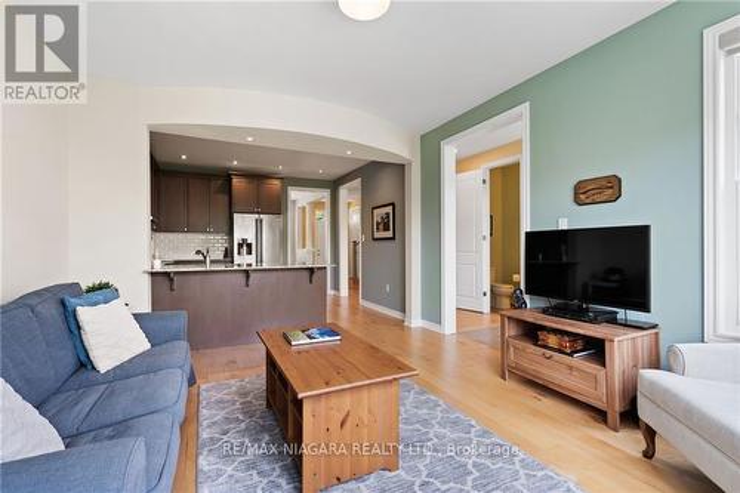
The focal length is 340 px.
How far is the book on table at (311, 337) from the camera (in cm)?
219.1
